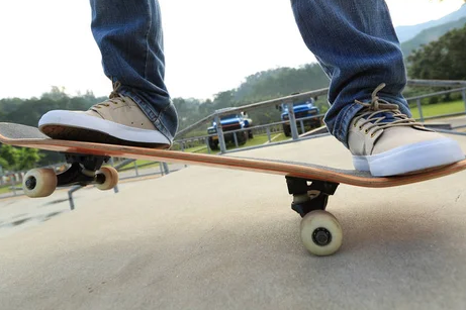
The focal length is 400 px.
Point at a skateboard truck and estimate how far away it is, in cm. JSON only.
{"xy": [71, 175], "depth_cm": 73.0}
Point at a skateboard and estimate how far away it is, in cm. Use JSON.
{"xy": [293, 172], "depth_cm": 55.7}
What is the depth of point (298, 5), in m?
0.651
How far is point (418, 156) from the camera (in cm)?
51.6
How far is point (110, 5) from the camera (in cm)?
73.5
